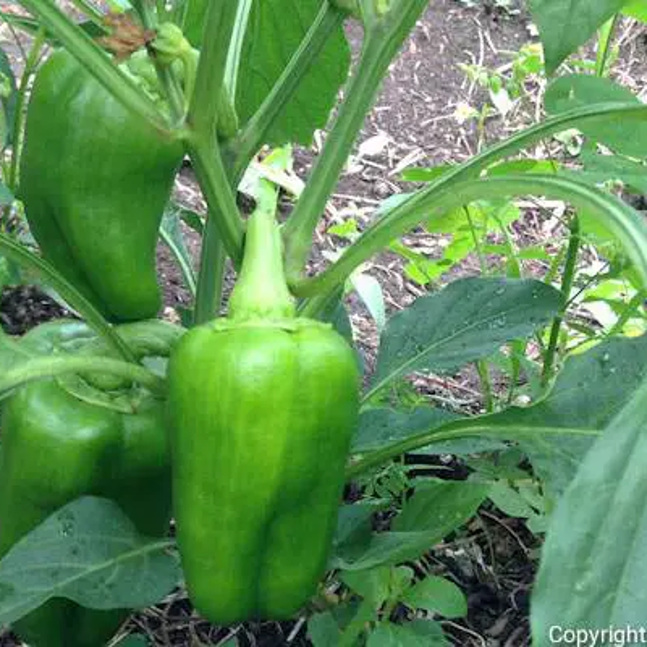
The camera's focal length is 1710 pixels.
[request] Looking at this photo, what's the depth of the pepper stem at pixel x=262, y=266 in cm? Reply in plain English.
[reply] 61.8 cm or so.
[request] Tell me the distance between the pepper stem at pixel x=262, y=266 and the green leaf at pixel x=70, y=570. Use cm. Reply in plain English.
[reply] My estimate is 13.1 cm.
[request] I need to know: is the surface at x=139, y=465 over 100 cm from the camera?
[reply] No
[request] i need the depth for the green bell pepper at pixel x=257, y=445
Use cm. Reply in plain English.
[reply] The depth is 58.3 cm.
